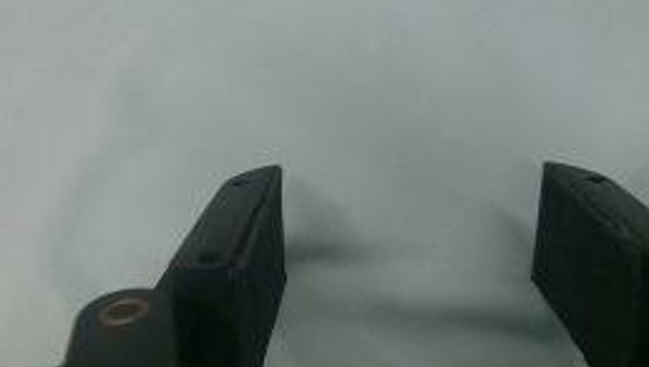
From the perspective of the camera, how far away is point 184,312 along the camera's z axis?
71mm

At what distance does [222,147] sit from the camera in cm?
14.2

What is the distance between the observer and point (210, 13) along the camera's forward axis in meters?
0.160

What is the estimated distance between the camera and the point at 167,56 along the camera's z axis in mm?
154

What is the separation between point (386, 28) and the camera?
0.150 m

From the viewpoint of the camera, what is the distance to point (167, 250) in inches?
5.14
